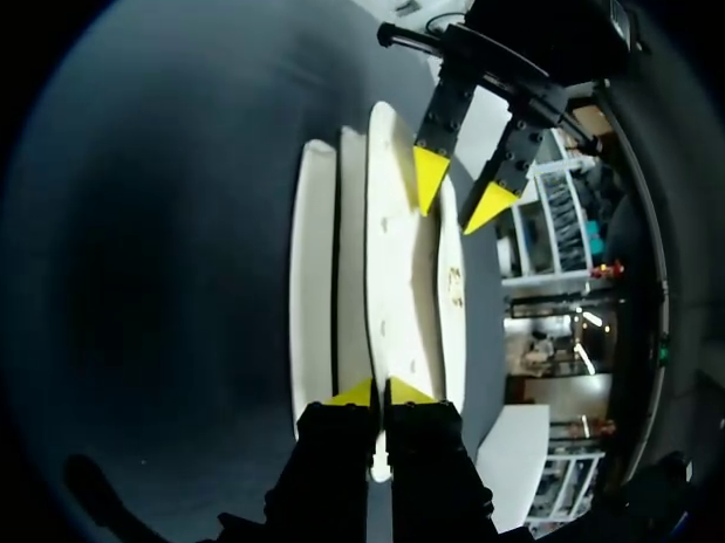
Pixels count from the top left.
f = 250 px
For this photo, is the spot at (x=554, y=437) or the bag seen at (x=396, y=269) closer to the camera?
The bag seen at (x=396, y=269).
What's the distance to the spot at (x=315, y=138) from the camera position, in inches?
6.3 inches.
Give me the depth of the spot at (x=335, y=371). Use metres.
0.137 metres.
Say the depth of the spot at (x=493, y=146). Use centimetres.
38.5 centimetres.
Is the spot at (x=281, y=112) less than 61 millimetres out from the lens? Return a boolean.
False
